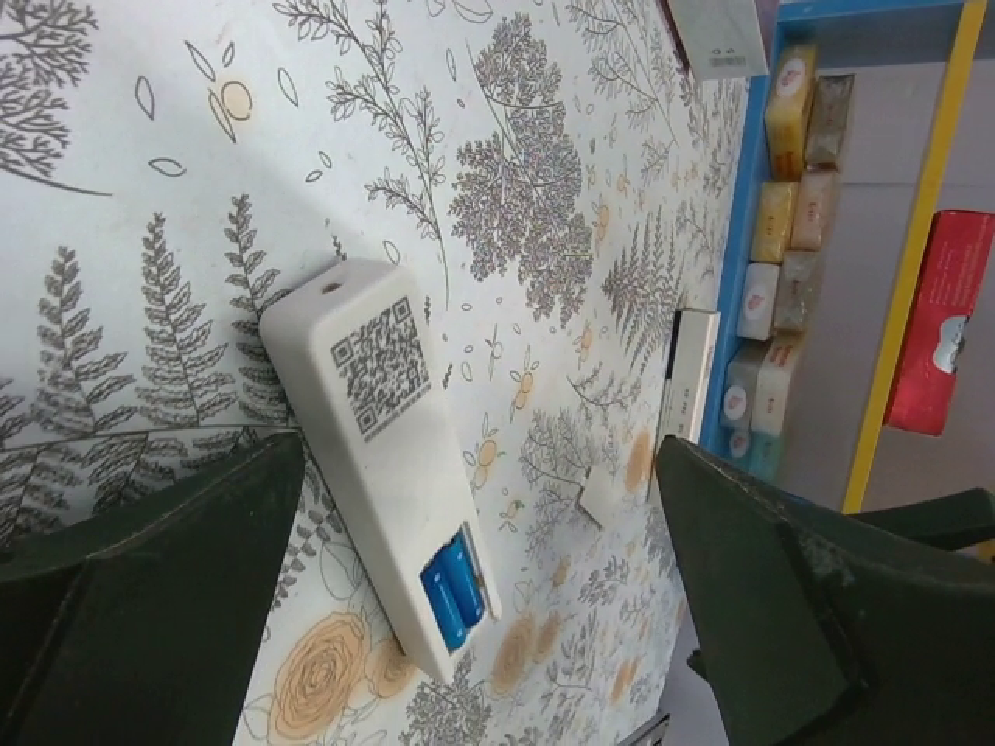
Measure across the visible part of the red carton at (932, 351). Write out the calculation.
True span ≈ 18.2 cm
Opposite edges: (913, 430), (968, 211)
Span in pixels = √((968 − 913)² + (430 − 211)²) = 226 px
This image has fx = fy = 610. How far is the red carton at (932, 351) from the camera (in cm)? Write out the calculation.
Depth = focal length × true span / span in pixels = 610 × 18.2 / 226 = 49.1 cm
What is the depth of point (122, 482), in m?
0.120
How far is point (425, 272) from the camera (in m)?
0.188
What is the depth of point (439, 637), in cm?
20.0
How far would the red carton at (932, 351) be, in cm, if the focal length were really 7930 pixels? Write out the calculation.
Depth = focal length × true span / span in pixels = 7930 × 18.2 / 226 = 638.6 cm
